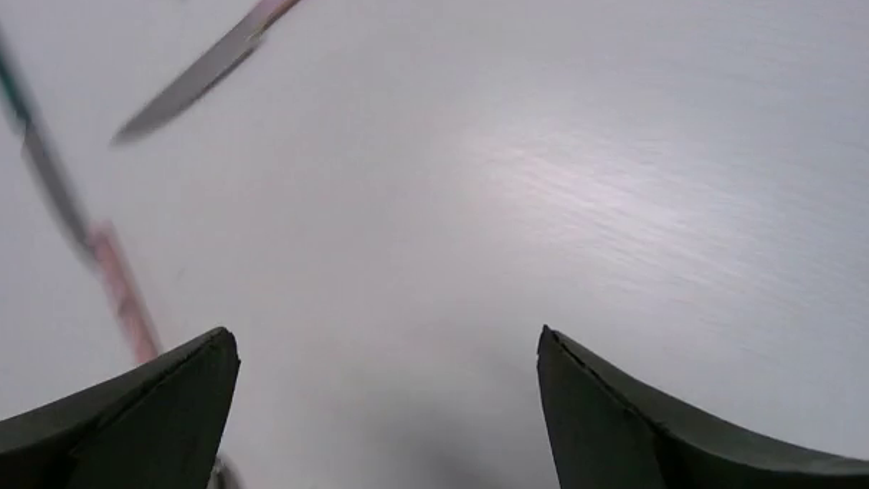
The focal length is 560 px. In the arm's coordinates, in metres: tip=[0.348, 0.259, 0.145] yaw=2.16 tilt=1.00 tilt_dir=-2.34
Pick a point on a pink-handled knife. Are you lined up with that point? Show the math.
Pink-handled knife: pixel (238, 35)
Going straight down, the gripper lands at: (481, 334)
Offset right in the picture ≈ -0.138 m
Offset up in the picture ≈ 0.168 m
Picture right, in the arm's axes = (cos(yaw), sin(yaw)) = (cos(2.16), sin(2.16)) = (-0.556, 0.831)
Picture up, in the arm's axes = (-sin(yaw), cos(yaw)) = (-0.831, -0.556)
Move = offset right · picture right + offset up · picture up = -0.138 · (-0.556, 0.831) + 0.168 · (-0.831, -0.556) = (-0.063, -0.208) m
New position = tip + move = (0.348, 0.259) + (-0.063, -0.208) = (0.285, 0.051) m
Length of the move = √((-0.063)² + (-0.208)²) = 0.217 m
Lined up (within 0.02 m)? 0.217 ≥ 0.02, so no
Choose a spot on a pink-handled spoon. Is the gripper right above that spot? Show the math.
Pink-handled spoon: pixel (131, 307)
Going straight down, the gripper lands at: (481, 334)
Offset right in the picture ≈ -0.212 m
Offset up in the picture ≈ 0.013 m
Picture right, in the arm's axes = (cos(yaw), sin(yaw)) = (cos(2.16), sin(2.16)) = (-0.556, 0.831)
Picture up, in the arm's axes = (-sin(yaw), cos(yaw)) = (-0.831, -0.556)
Move = offset right · picture right + offset up · picture up = -0.212 · (-0.556, 0.831) + 0.013 · (-0.831, -0.556) = (0.107, -0.183) m
New position = tip + move = (0.348, 0.259) + (0.107, -0.183) = (0.455, 0.076) m
Length of the move = √(0.107² + (-0.183)²) = 0.212 m
Lined up (within 0.02 m)? 0.212 ≥ 0.02, so no
